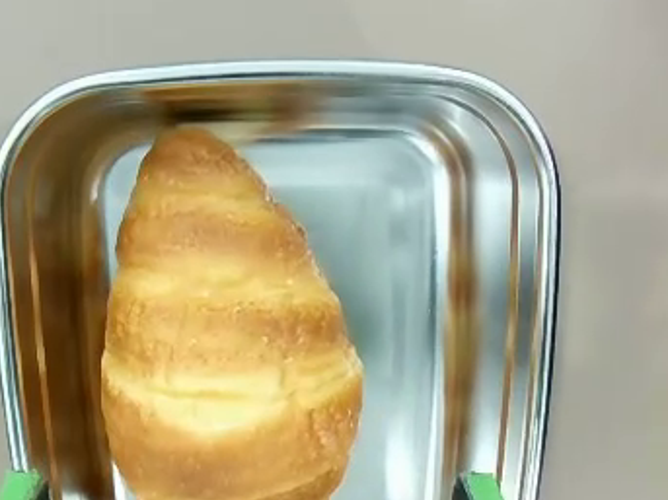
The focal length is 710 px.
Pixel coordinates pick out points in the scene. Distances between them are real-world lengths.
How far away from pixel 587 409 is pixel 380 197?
0.101m

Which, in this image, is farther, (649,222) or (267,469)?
(649,222)

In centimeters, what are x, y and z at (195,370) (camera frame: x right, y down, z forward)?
(-3.1, 2.8, 15.7)

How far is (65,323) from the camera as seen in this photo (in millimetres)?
176

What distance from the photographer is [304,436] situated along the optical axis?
0.542 feet

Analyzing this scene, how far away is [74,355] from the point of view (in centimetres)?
18.3

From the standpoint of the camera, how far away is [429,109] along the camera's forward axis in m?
0.174

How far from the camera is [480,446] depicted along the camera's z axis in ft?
0.632

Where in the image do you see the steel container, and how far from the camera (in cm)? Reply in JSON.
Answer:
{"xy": [509, 183], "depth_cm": 17.0}

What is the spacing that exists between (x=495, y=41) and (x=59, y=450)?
0.171 m

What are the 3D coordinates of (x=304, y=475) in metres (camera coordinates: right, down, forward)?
(-0.007, 0.056, 0.169)

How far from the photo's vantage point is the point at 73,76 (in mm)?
192

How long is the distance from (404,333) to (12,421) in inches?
4.53

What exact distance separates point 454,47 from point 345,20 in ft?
0.109

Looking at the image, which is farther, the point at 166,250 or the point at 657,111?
the point at 657,111

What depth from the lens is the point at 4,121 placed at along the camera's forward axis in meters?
0.191

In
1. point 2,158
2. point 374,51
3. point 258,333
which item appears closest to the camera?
point 2,158

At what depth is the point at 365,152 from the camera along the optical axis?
0.658ft
